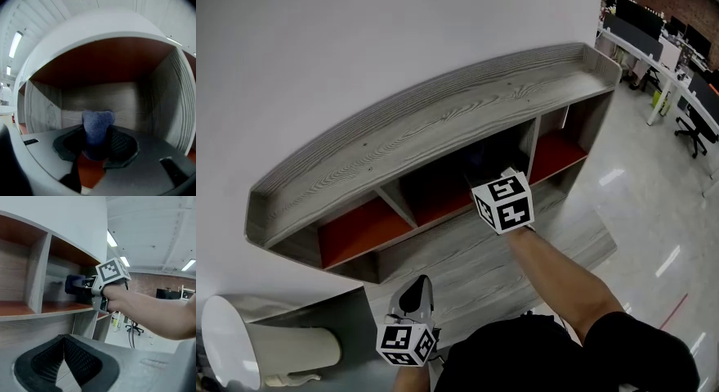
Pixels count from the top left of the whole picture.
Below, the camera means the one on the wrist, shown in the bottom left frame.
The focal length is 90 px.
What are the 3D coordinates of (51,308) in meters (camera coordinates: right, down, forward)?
(-0.141, 0.047, 0.238)

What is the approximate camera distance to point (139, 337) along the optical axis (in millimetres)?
2726

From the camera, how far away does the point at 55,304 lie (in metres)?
0.296

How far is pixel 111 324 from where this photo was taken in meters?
3.332

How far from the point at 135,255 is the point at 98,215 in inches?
152.34

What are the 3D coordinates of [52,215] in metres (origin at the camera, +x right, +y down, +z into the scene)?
(-0.169, -0.364, 0.267)

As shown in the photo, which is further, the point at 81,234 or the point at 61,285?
the point at 81,234

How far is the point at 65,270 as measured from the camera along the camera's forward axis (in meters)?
0.383

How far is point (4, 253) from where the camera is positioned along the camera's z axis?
0.143 meters

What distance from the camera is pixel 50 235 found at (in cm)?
16.3

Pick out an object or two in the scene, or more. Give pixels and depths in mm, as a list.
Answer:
- cloth (75, 285): 315 mm

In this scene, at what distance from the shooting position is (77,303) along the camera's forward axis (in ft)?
1.321

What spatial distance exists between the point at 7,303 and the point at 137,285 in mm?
6046

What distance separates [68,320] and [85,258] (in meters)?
0.344

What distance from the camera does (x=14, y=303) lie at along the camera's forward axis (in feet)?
0.560

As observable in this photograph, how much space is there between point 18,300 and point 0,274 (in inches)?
4.33

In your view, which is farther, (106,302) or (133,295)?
(106,302)

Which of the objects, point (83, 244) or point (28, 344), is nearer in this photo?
point (28, 344)
